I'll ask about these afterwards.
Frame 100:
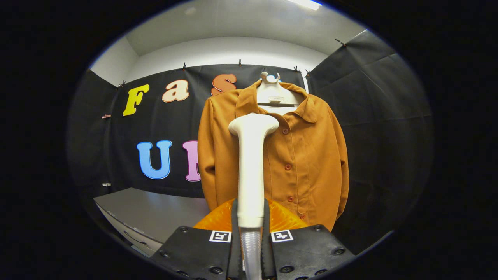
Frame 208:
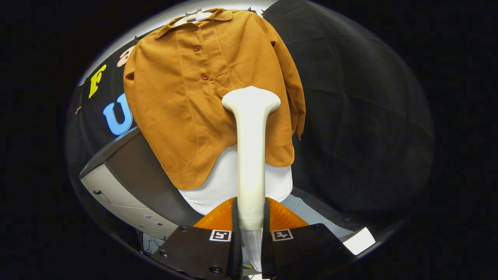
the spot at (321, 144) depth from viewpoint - 26.0 inches
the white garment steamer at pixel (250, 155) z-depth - 5.3 inches
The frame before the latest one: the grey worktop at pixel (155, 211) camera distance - 10.0 inches
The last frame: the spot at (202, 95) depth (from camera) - 9.4 inches
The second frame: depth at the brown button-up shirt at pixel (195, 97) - 9.3 inches
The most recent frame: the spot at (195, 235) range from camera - 2.3 inches
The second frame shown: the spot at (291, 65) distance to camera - 10.2 inches
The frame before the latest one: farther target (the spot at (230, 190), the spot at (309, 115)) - The spot at (309, 115)
